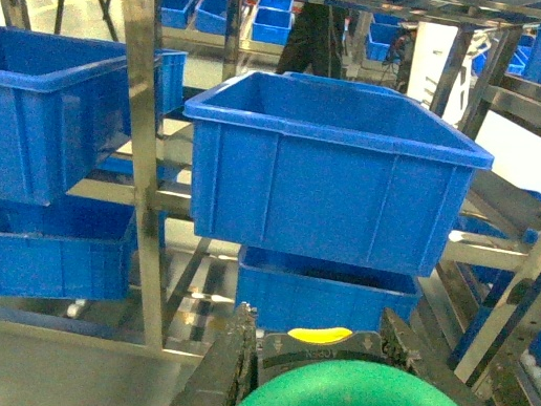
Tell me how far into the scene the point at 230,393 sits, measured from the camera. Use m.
It's about 0.066 metres away.

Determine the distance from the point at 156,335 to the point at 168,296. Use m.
Best guess: 0.137 metres.

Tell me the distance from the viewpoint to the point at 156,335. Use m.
0.886 metres from the camera.

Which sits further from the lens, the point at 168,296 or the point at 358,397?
The point at 168,296 sits farther back.

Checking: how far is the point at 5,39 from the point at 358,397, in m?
Best guess: 1.091 metres.

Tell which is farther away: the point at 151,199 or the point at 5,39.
The point at 5,39 sits farther back.

